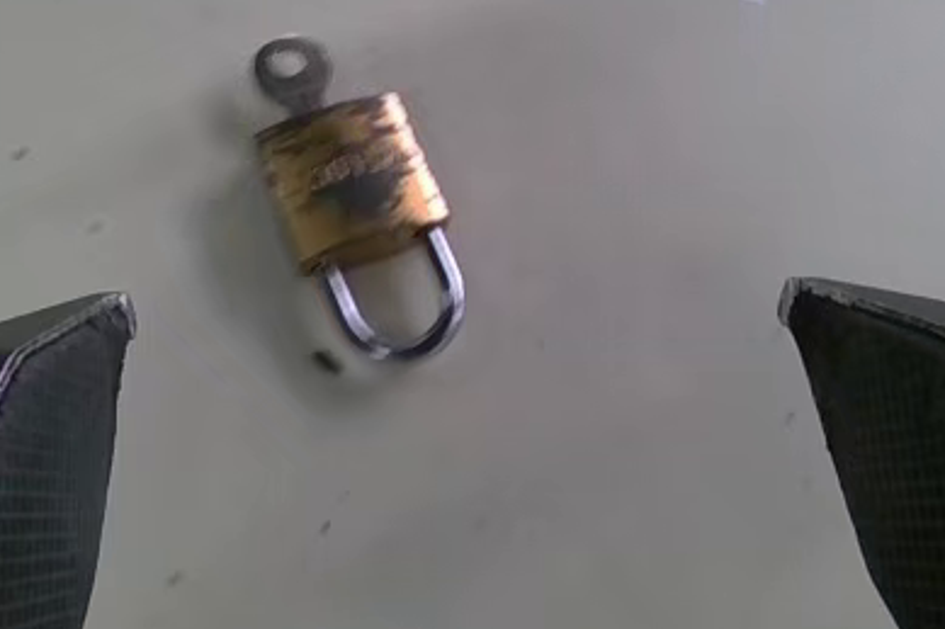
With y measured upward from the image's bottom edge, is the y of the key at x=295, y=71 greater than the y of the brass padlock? Yes.
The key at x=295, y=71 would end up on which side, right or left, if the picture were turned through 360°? Left.
